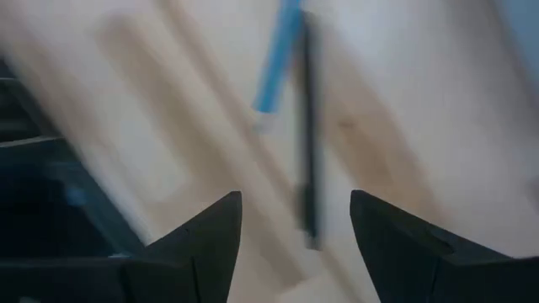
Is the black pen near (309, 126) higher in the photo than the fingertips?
Yes.
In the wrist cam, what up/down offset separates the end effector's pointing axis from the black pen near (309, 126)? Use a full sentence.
The up/down offset of the black pen near (309, 126) from the tool axis, in the gripper's frame, is 0.4 inches up.
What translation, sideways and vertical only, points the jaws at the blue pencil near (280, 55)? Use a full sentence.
For a straight-on approach to the blue pencil near (280, 55), shift the end effector 0.2 inches to the left and 2.1 inches up.
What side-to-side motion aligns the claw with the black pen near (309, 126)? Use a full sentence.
The side offset from the fingertips to the black pen near (309, 126) works out to 0.5 inches to the right.
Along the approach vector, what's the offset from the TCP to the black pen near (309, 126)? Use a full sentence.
Depth-wise, along the approach, the black pen near (309, 126) lies in front of the fingers by 2.8 inches.
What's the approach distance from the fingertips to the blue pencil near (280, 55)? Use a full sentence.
The forward distance from the fingertips along the tool axis to the blue pencil near (280, 55) is 3.2 inches.
